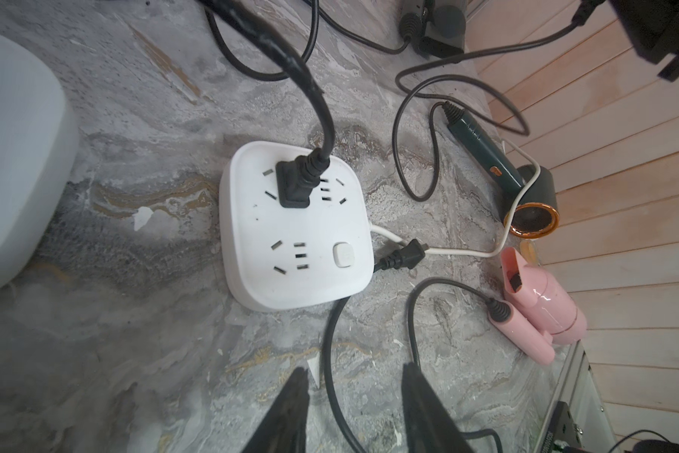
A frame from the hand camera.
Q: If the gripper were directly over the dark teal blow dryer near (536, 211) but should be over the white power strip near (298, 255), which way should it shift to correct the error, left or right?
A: left
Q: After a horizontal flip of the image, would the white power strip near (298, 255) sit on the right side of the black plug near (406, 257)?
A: yes
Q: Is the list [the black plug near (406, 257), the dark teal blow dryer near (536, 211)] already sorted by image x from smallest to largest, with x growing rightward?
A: yes
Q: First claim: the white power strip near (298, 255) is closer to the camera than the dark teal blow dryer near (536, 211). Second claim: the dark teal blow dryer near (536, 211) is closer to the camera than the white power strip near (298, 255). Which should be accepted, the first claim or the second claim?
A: the first claim
